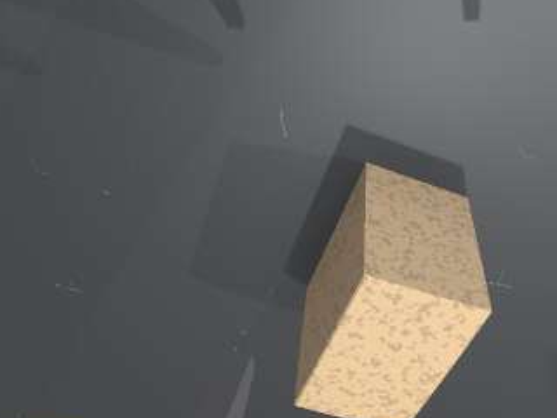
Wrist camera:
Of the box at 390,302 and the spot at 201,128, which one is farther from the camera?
Out of the spot at 201,128 and the box at 390,302, the one further from the camera is the spot at 201,128.
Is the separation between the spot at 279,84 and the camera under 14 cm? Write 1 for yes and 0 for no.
0
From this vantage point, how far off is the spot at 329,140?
Looking through the camera, the spot at 329,140 is about 28.1 cm away.
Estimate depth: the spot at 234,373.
The image puts the spot at 234,373 at a depth of 15.4 cm.
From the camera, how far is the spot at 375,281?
In camera coordinates, the spot at 375,281 has a depth of 22.3 cm.
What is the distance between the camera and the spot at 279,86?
In camera coordinates, the spot at 279,86 has a depth of 27.0 cm.
